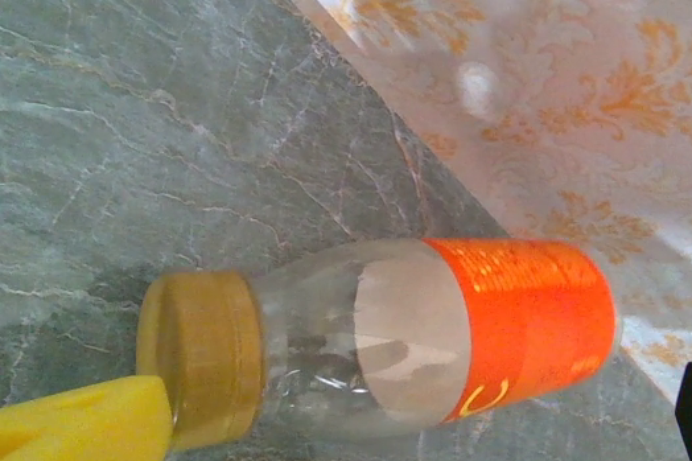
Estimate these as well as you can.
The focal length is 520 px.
Prompt: The length of the bottle seen at column 384, row 337 is what (cm)? Return JSON.
Response: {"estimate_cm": 14.7}

Prompt: Before the grasp: does the bottle seen at column 384, row 337 fit within a 10 cm grip aperture? Return JSON.
Response: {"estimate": true}

Prompt: Which is farther away in this picture, the orange cap seen at column 200, row 340 or the bottle seen at column 384, row 337? Return JSON.
Response: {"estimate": "bottle"}

